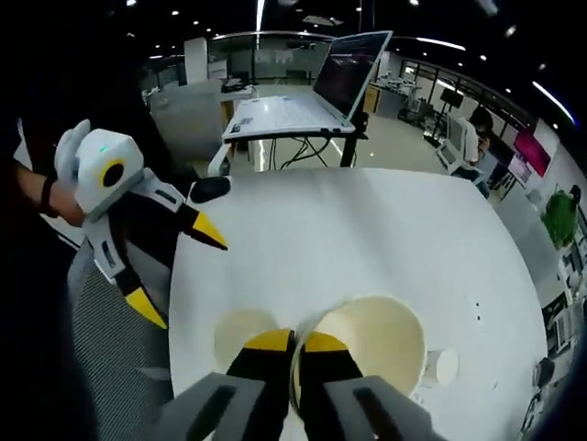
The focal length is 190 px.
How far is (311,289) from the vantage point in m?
0.30

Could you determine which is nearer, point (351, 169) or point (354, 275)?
point (354, 275)

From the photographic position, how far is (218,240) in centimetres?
20.2

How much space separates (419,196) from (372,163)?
5.805 feet

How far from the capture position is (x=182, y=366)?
0.20 metres

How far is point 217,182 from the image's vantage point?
42.6cm

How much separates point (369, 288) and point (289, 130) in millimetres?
329

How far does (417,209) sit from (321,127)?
1.096 feet

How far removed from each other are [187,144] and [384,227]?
975mm

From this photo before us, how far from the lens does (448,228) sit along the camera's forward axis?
1.358 feet

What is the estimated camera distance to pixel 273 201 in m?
0.42

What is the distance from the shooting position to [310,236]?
1.195 ft

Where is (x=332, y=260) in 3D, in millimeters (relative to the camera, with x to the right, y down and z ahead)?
(67, 44, 334)

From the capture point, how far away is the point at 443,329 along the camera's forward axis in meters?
0.25

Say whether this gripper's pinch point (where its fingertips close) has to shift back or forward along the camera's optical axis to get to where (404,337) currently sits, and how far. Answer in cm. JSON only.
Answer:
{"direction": "back", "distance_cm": 2.1}

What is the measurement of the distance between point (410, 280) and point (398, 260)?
48 millimetres

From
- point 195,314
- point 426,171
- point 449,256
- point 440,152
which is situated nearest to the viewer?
point 195,314

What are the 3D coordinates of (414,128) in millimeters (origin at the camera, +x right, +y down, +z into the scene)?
(2992, -2680, 3576)

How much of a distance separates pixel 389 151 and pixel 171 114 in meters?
2.63

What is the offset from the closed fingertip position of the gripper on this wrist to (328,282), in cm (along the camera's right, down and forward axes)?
(4.5, 2.2, 17.9)

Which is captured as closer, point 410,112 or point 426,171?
point 426,171

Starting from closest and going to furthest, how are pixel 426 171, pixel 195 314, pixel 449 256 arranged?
pixel 195 314 < pixel 449 256 < pixel 426 171

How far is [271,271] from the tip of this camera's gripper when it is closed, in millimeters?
193

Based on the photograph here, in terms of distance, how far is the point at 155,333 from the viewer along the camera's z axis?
218 mm

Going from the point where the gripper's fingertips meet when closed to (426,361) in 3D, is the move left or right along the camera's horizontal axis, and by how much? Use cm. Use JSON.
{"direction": "right", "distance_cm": 16.2}

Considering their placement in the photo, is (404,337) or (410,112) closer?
(404,337)

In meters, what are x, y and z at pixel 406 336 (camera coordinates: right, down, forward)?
(0.080, 0.072, 0.106)
